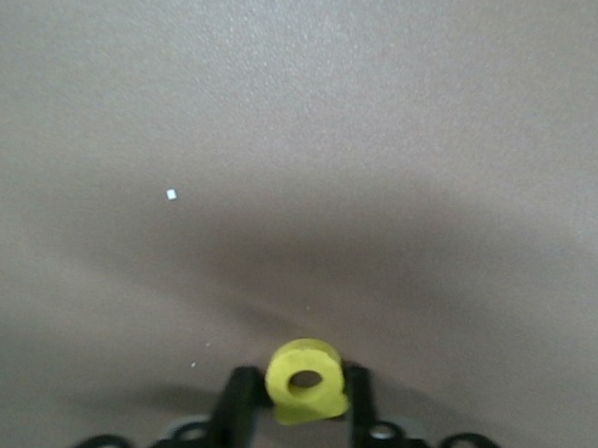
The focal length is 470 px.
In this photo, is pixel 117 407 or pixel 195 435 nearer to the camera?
pixel 195 435

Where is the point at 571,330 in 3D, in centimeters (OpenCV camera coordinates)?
(9.0, 3.5, 14.9)

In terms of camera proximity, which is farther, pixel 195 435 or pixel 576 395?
pixel 576 395

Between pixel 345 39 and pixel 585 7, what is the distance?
0.234 ft

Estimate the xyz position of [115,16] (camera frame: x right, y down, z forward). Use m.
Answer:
(-0.053, -0.060, 0.138)

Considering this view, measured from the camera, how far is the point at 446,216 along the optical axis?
144mm

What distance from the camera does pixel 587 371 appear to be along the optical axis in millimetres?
152

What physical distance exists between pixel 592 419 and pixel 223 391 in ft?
0.409

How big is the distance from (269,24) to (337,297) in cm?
8.5

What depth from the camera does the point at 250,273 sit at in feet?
0.492

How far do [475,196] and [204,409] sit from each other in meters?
0.112

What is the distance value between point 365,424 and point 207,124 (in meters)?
0.095

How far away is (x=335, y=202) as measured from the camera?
0.475 feet

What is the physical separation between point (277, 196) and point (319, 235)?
0.058 ft

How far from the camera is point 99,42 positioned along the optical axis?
139 millimetres

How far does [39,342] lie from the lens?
157 millimetres

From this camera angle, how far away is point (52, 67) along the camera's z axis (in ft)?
0.463

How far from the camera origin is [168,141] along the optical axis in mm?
144

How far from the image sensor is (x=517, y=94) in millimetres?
137

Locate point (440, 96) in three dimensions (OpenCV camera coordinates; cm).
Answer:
(4.2, -3.8, 13.8)

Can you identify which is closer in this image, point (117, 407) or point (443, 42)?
point (443, 42)
